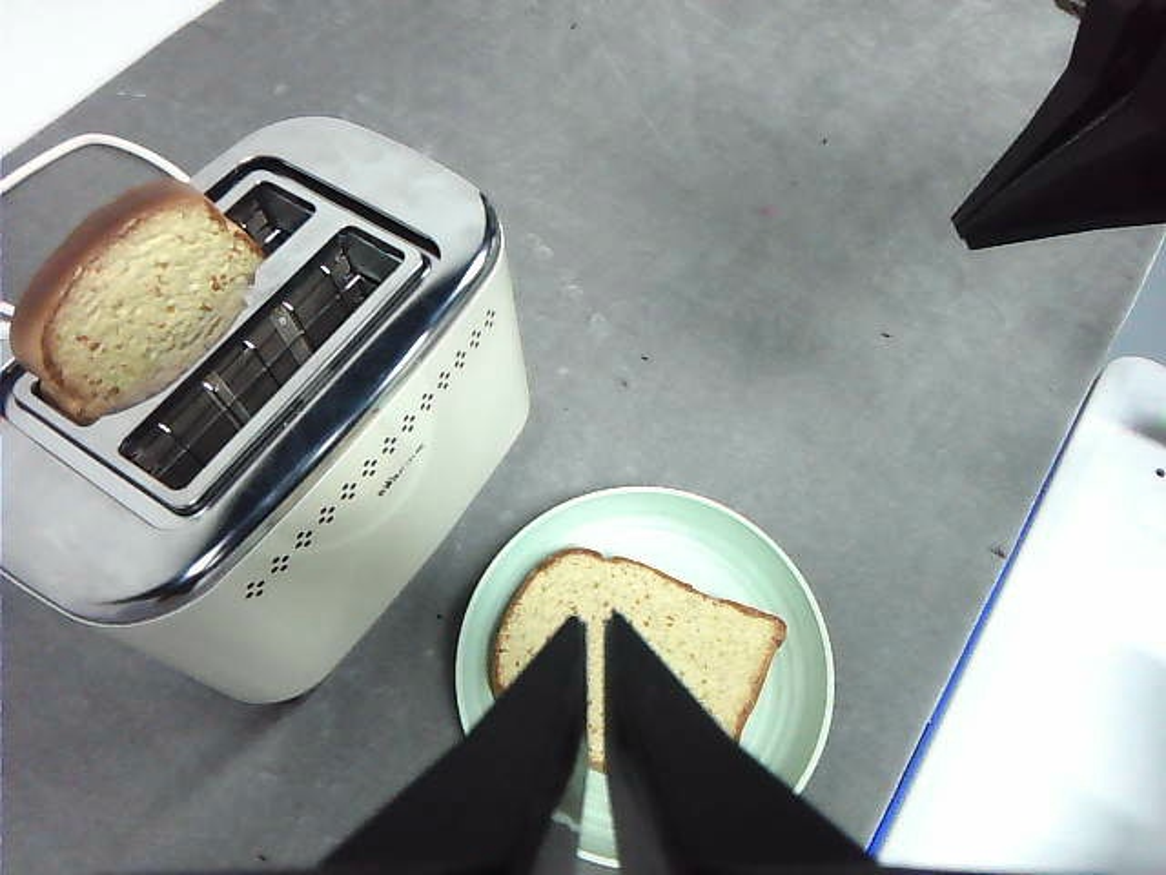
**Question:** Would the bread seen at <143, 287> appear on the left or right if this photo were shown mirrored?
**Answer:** Right.

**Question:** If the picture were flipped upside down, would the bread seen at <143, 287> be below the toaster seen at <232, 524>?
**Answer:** Yes.

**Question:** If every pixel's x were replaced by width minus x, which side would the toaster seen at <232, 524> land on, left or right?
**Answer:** Right.

